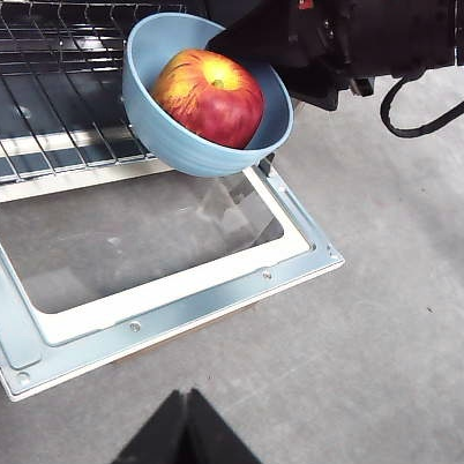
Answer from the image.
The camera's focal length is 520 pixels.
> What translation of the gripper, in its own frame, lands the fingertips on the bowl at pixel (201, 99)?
Right 9 mm; up 60 mm; forward 254 mm
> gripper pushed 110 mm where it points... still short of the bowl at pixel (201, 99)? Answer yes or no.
Yes
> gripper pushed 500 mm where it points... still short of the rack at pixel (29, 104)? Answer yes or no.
No
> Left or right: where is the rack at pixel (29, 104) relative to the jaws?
Left
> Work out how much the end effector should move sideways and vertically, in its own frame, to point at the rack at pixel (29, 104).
Left 124 mm; up 54 mm
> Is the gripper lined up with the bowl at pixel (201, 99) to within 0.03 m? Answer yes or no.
No
